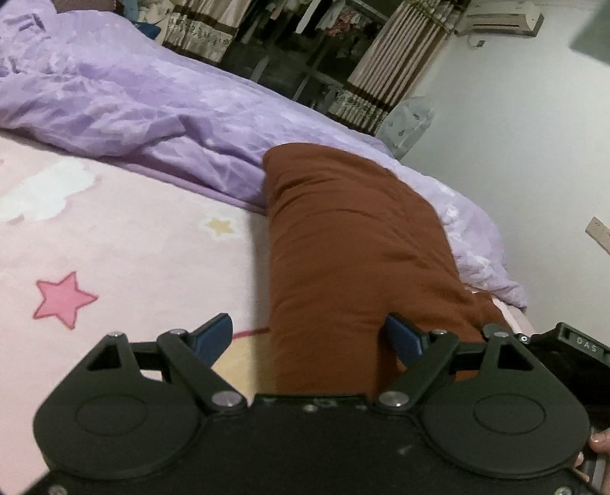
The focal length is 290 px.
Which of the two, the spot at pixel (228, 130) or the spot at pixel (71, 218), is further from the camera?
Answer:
spot at pixel (228, 130)
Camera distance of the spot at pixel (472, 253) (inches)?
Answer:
23.0
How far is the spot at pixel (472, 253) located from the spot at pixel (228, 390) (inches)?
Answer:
25.7
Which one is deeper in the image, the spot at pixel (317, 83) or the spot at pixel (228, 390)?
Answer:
spot at pixel (317, 83)
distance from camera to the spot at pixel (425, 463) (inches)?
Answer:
1.5
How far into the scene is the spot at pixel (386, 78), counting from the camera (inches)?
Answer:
85.2
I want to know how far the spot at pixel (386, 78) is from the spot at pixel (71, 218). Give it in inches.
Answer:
103.4
